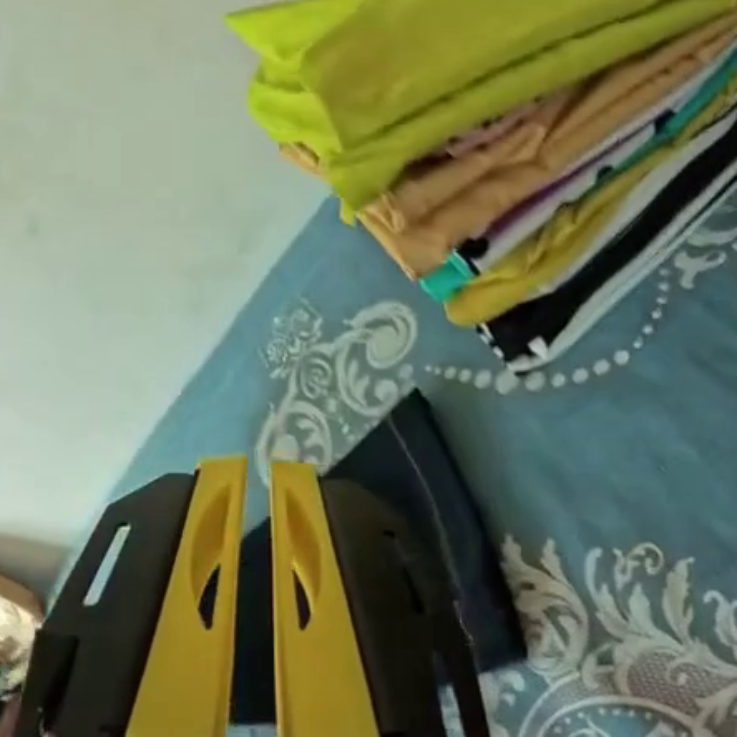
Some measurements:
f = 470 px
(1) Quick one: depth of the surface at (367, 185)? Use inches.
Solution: The depth is 10.6 in.
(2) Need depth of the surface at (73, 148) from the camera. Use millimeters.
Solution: 684 mm.
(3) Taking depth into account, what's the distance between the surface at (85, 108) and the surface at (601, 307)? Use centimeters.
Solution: Approximately 82.1 cm.
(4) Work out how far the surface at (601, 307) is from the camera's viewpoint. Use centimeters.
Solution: 39.1 cm, roughly.
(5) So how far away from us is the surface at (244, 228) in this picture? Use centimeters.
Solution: Depth: 88.8 cm.
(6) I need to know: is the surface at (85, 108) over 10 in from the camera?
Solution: Yep
